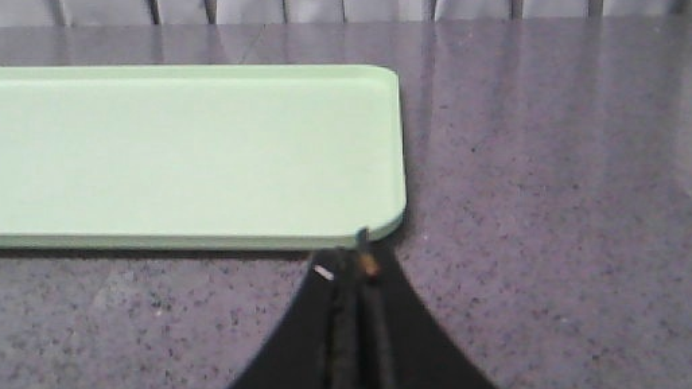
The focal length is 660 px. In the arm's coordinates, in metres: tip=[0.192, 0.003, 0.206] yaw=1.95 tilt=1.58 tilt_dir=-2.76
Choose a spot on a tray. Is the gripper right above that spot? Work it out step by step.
Tray: at (41, 158)
Where the gripper would land: below the picture
Gap right in the picture ~ -0.200 m
Gap up in the picture ~ 0.283 m
Picture right, in the arm's axes = (cos(yaw), sin(yaw)) = (cos(1.95), sin(1.95)) = (-0.370, 0.929)
Picture up, in the arm's axes = (-sin(yaw), cos(yaw)) = (-0.929, -0.370)
Move = gap right * picture right + gap up * picture up = -0.200 * (-0.370, 0.929) + 0.283 * (-0.929, -0.370) = (-0.189, -0.291) m
Target = tip + move = (0.192, 0.003) + (-0.189, -0.291) = (0.003, -0.288) m
Distance to move = sqrt((-0.189)**2 + (-0.291)**2) = 0.347 m
Lined up (within 0.02 m)? 0.347 >= 0.02, so no
